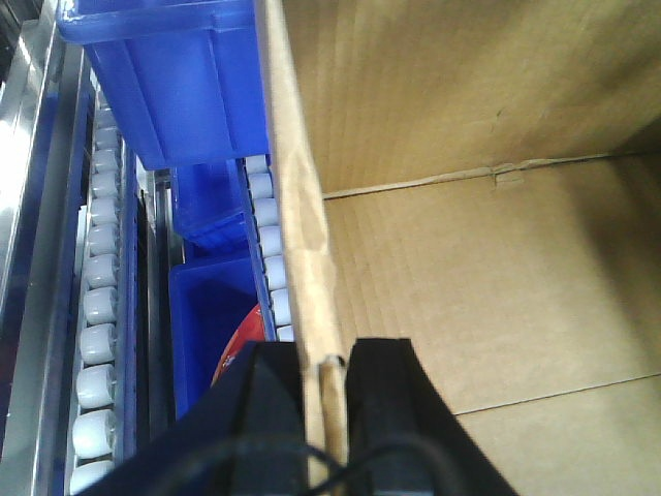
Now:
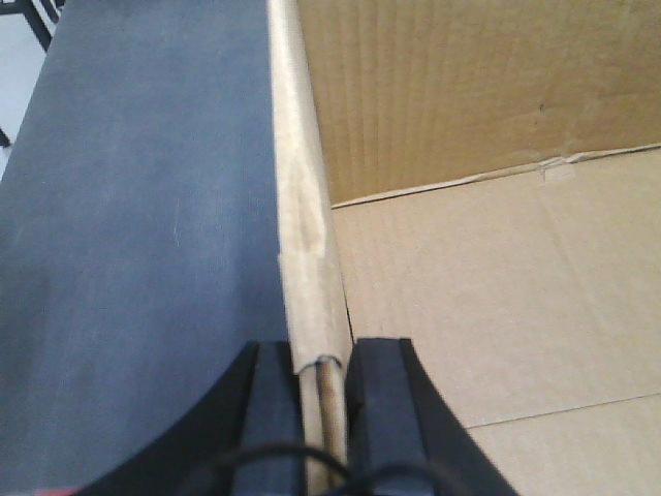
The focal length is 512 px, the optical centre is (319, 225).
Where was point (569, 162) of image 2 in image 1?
[518, 169]
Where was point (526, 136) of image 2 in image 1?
[483, 145]
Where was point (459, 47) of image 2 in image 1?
[429, 59]
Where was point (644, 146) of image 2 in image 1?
[587, 156]
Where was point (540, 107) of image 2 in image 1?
[497, 114]
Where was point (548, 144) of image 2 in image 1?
[503, 152]
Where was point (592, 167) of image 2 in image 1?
[540, 175]
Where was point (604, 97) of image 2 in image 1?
[556, 111]
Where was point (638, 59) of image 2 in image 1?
[589, 77]
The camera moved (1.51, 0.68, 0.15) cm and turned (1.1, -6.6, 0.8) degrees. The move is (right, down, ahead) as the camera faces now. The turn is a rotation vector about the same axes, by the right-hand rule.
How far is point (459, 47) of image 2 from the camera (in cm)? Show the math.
Match in image 1: (429, 59)
Lens distortion: small
With the camera's turn undone = (429, 59) rotated by (-1.1, 6.6, -0.8) degrees = (489, 63)
Disparity in x = 489 − 459 = 30 px
Pixels from centre = 489 − 319 = 170 px
Depth = (focal length × move right − pixels from centre × move ahead) / disparity = (512 × 1.51 − 170 × 0.15) / 30 = (773.12 − 25.5) / 30 = 747.62 / 30 = 24.9 cm
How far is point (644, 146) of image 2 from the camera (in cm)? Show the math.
Match in image 1: (587, 156)
Lens distortion: small
With the camera's turn undone = (587, 156) rotated by (-1.1, 6.6, -0.8) degrees = (665, 157)
Disparity in x = 665 − 644 = 21 px
Pixels from centre = 665 − 319 = 346 px
Depth = (focal length × move right − pixels from centre × move ahead) / disparity = (512 × 1.51 − 346 × 0.15) / 21 = (773.12 − 51.9) / 21 = 721.22 / 21 = 34.3 cm
